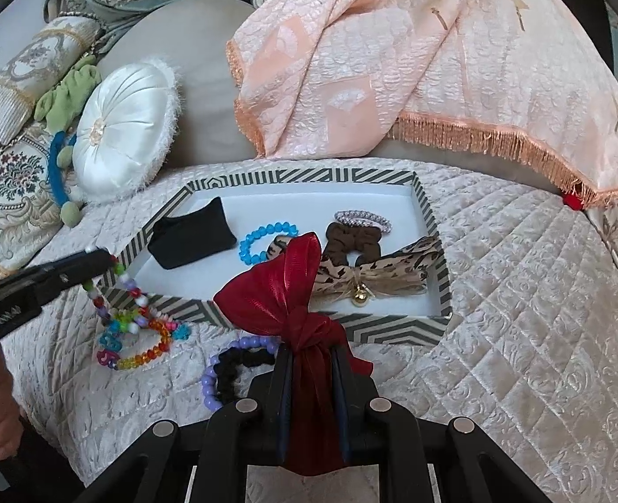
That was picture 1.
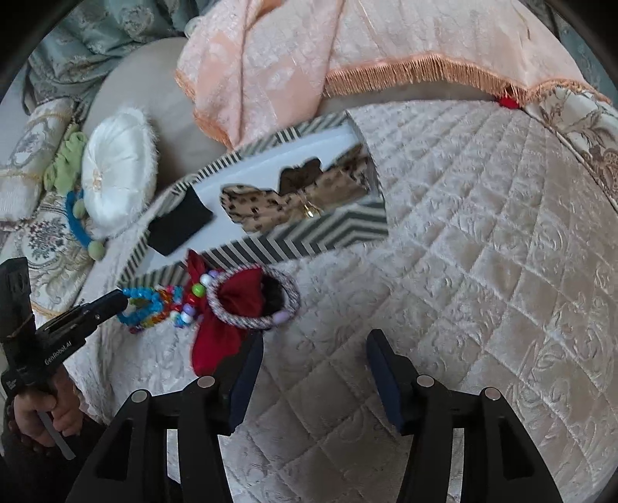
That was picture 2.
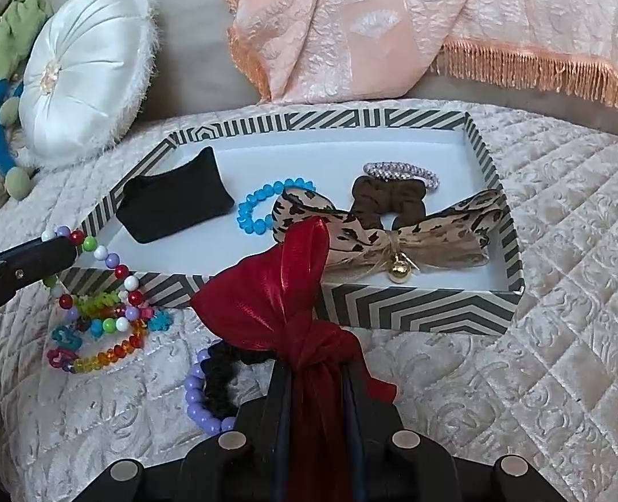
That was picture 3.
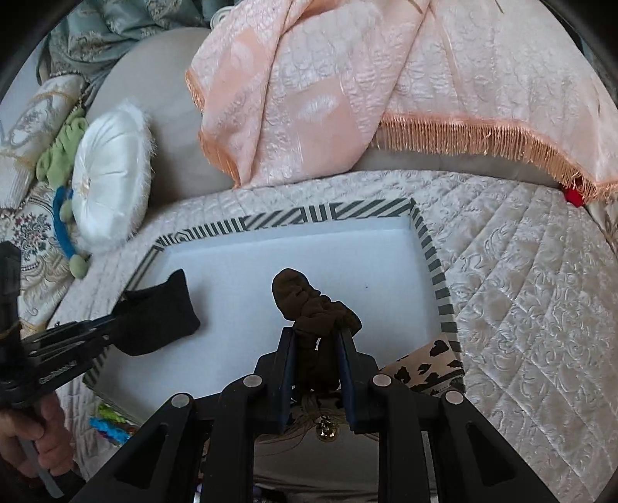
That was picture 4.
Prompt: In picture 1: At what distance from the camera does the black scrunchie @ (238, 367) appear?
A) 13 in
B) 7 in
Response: B) 7 in

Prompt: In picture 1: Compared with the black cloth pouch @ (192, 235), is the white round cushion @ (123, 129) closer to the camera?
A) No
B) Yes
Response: A) No

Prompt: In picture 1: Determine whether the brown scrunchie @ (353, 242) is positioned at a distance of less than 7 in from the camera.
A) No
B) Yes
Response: A) No

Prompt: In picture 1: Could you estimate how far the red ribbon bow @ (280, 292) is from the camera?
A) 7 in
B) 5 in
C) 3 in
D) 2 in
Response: B) 5 in

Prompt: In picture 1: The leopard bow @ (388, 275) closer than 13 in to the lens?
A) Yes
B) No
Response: A) Yes

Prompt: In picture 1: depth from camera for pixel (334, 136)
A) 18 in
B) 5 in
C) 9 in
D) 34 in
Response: A) 18 in

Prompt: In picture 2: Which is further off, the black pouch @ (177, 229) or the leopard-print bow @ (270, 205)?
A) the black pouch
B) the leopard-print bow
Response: A) the black pouch

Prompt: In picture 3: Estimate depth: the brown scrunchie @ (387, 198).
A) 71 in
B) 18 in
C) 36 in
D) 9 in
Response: D) 9 in

